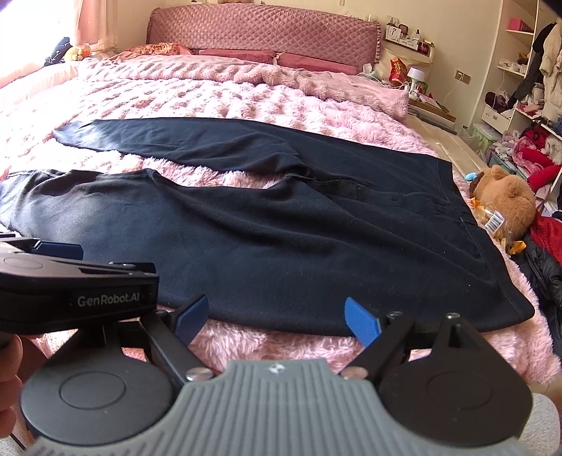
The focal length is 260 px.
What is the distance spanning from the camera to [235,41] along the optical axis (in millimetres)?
1723

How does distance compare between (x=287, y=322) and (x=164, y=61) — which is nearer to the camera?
(x=287, y=322)

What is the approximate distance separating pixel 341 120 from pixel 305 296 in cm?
50.7

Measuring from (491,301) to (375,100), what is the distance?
89.7 centimetres

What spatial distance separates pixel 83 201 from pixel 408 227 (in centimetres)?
44.1

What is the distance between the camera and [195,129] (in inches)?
18.82

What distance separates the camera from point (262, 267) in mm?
252

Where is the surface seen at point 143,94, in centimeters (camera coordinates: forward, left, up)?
(68.2, 43.2, 45.2)

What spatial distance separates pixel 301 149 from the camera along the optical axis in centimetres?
43.3

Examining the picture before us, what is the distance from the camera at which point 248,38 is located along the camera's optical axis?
66.98 inches

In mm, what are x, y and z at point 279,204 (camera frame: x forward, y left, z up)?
(296, -2, 34)

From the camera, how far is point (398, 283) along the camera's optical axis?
0.761 feet

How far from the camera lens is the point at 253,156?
0.398 meters

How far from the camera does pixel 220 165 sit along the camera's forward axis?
1.223 feet

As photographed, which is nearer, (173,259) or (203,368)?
(203,368)

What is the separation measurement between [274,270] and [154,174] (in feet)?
0.670

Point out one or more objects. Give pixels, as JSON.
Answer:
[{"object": "brown plush bear", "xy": [506, 196]}]

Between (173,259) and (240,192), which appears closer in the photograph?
(173,259)
